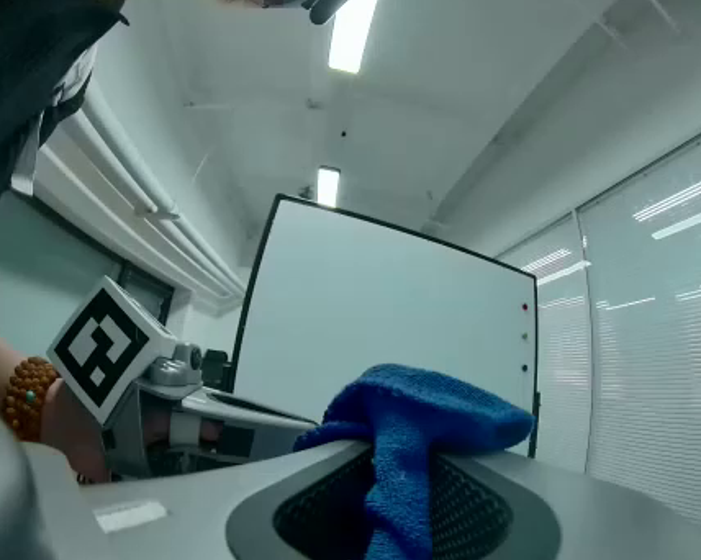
Depth-wise, of point (367, 426) and point (200, 413), the nearer is point (367, 426).
Point (493, 428) lies at roughly 6.7 centimetres from the camera.
Looking at point (385, 261) and point (410, 464), what sits nearer the lens is point (410, 464).
In camera coordinates, point (349, 433) has a depth of 9.0 centimetres.
In camera coordinates, point (325, 285) has a depth of 79.9 centimetres.
A string stretched from point (367, 426) to point (493, 428) would measure 5.0 centimetres.
In the real scene, point (410, 464) and point (200, 413) are separated by 14.0 centimetres, point to point.
